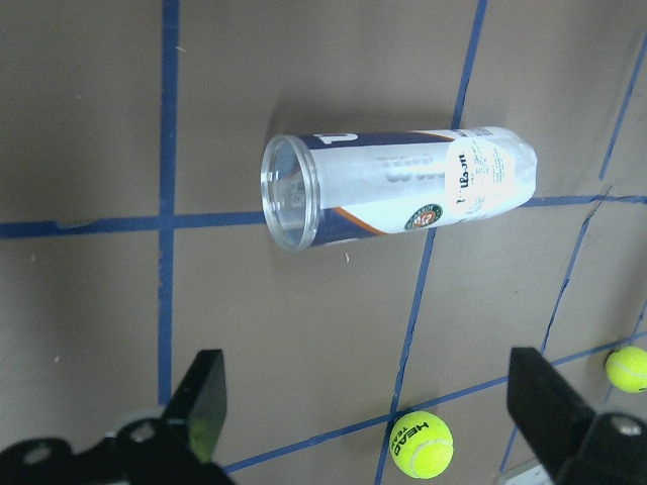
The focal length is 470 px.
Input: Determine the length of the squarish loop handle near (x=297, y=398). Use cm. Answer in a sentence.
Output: I can't spot any squarish loop handle.
Input: Point to the can, then give the depth in cm.
Output: (x=394, y=186), 31.0cm
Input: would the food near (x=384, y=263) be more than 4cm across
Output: I can't tell, because I don't see any food.
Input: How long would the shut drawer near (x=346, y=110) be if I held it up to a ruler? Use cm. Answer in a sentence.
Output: I can't answer that: there isn't a shut drawer in the photo.
